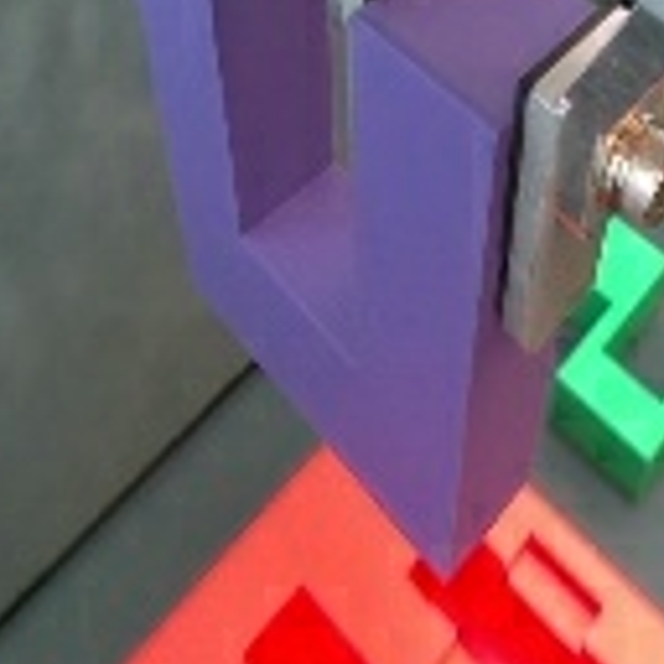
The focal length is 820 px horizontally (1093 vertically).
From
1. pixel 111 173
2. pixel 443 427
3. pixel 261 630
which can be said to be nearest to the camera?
pixel 443 427

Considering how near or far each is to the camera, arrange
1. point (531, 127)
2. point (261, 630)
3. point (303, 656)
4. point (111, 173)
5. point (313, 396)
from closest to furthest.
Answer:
point (531, 127), point (313, 396), point (261, 630), point (303, 656), point (111, 173)

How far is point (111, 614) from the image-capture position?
41.4 cm

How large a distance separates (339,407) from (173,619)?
184 millimetres

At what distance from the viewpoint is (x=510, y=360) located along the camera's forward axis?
161 mm

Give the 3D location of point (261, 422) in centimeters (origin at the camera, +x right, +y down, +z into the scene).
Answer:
(-3.9, 3.9, 46.7)

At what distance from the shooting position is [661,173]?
0.113 m

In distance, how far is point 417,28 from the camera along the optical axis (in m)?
0.132

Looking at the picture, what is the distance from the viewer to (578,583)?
345 millimetres

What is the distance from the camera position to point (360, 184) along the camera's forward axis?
0.502 feet

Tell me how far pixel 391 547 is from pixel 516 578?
57 millimetres

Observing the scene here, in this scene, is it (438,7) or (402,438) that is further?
(402,438)

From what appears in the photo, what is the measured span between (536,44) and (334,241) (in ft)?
0.284

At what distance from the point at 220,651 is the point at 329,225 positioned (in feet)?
0.604

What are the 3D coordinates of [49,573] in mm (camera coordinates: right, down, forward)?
(-144, 93, 428)

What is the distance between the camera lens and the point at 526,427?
0.182 metres

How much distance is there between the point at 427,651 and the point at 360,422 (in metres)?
0.166

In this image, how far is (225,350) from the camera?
0.471 metres

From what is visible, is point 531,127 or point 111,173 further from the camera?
point 111,173

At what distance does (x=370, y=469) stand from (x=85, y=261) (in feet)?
0.906

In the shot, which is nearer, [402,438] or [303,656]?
[402,438]

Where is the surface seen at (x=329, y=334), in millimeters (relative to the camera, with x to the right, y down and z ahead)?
(0, 1, 193)

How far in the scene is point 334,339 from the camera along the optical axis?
0.629ft
